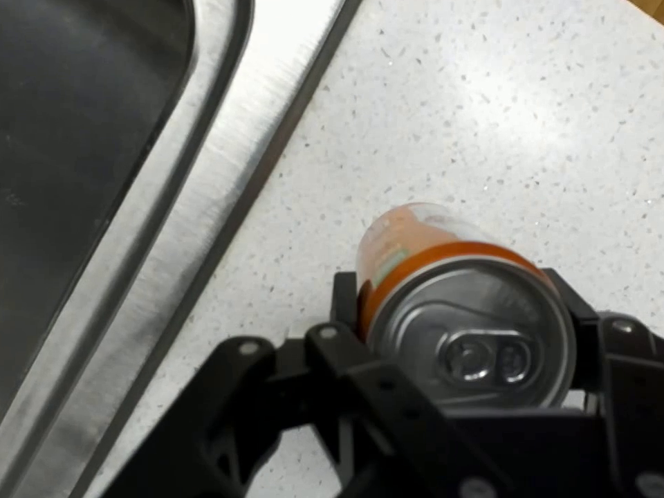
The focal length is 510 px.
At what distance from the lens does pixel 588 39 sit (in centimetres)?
22.9

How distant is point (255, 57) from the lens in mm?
223

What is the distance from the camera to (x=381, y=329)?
0.137m

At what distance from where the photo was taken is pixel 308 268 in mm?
249

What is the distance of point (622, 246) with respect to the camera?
24.6cm

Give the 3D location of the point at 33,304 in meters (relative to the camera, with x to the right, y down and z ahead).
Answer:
(-0.149, 0.028, 0.260)

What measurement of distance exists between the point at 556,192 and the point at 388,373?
0.591ft

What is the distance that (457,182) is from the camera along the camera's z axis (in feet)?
0.792

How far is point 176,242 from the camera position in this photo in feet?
0.771

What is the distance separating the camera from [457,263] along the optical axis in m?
0.136

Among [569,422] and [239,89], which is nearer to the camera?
[569,422]

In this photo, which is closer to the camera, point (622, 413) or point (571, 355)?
point (622, 413)

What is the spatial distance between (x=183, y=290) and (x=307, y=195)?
7.3cm

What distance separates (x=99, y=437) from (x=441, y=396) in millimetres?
192

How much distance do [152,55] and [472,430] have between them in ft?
0.727

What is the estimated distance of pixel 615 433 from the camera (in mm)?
80

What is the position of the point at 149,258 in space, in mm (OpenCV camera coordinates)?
(-83, 4, 235)

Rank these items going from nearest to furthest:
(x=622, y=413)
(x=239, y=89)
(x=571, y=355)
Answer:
(x=622, y=413) → (x=571, y=355) → (x=239, y=89)

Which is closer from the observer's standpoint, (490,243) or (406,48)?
(490,243)

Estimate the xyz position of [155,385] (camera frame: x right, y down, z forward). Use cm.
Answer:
(-8.9, 6.9, 26.0)

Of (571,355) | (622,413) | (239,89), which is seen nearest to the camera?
(622,413)

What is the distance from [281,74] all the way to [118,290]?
12.2 centimetres

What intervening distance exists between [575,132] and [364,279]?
0.477ft
